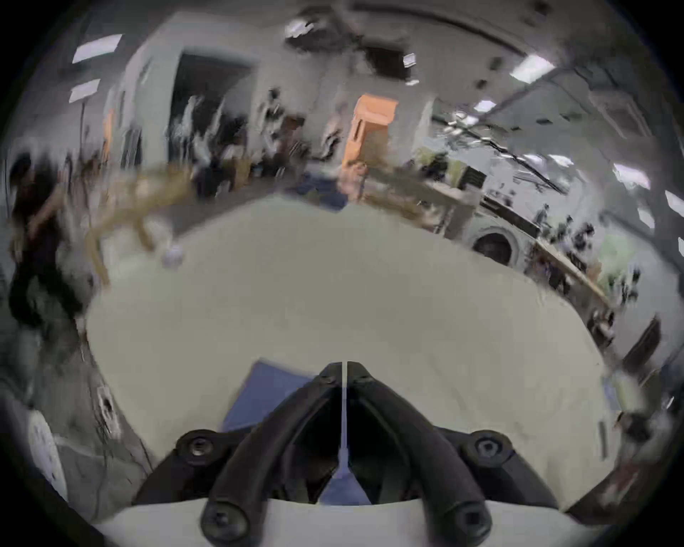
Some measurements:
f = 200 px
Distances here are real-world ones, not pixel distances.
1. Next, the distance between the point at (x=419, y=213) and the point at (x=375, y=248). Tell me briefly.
1.280 meters or so.
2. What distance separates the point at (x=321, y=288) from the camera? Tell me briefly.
Approximately 0.426 meters.
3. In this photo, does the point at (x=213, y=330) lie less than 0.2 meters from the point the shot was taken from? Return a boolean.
False
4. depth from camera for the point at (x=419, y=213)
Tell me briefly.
Around 1.663 meters.
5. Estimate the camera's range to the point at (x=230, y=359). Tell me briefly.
I'd estimate 0.259 meters.
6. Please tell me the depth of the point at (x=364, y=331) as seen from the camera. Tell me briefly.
0.363 meters.
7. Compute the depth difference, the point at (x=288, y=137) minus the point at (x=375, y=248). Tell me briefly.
Around 2.842 meters deeper.
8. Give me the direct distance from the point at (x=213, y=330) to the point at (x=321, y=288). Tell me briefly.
0.230 meters
